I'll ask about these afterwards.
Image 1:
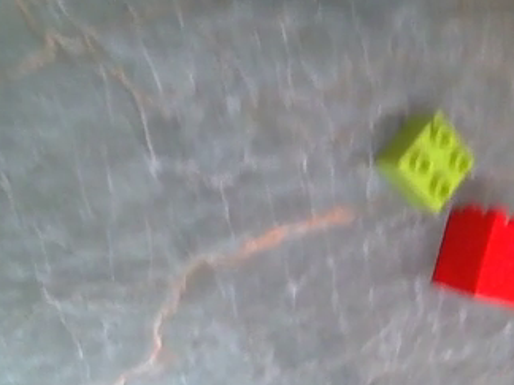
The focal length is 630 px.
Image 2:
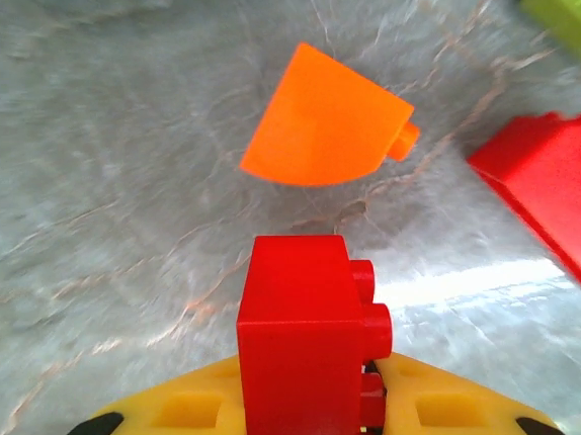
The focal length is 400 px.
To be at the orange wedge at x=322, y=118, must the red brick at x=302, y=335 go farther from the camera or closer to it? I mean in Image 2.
farther
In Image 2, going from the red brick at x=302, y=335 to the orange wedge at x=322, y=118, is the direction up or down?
up
